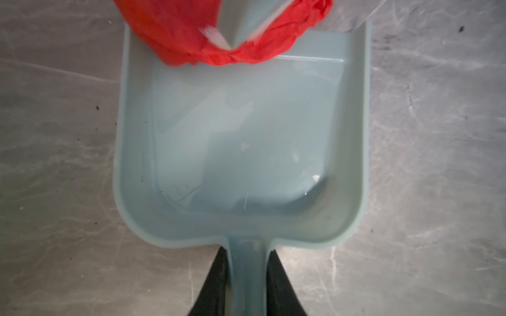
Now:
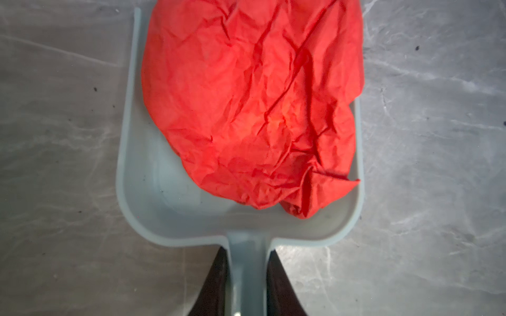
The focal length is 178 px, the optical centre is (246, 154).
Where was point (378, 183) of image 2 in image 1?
[396, 194]
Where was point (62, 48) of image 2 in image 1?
[63, 68]
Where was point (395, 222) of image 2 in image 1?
[413, 235]
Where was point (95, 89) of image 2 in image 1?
[97, 108]
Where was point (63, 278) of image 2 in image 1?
[88, 278]
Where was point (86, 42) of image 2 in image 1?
[84, 60]
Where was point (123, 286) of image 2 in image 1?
[138, 287]
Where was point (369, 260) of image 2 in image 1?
[379, 272]
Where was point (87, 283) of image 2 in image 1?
[108, 283]
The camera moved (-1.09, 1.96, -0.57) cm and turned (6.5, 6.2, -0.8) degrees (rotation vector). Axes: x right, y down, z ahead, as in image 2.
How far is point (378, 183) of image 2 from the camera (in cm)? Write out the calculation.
Same point in image 1: (396, 194)
Lens distortion: small
With the camera's turn undone = (396, 194) rotated by (-6.5, -6.2, 0.8) degrees = (369, 214)
Parallax in y = 214 - 183 = 31 px
Pixels from centre = 214 - 154 = 60 px
Depth = (focal length * move down - pixels from centre * move ahead) / parallax = (178 * 1.96 - 60 * (-0.57)) / 31 = (348.88 - (-34.2)) / 31 = 383.08 / 31 = 12.4 cm
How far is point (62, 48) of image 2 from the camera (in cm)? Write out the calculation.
Same point in image 1: (63, 68)
Lens distortion: small, but non-square pixels can throw off triangulation
Depth ~ 10.0 cm
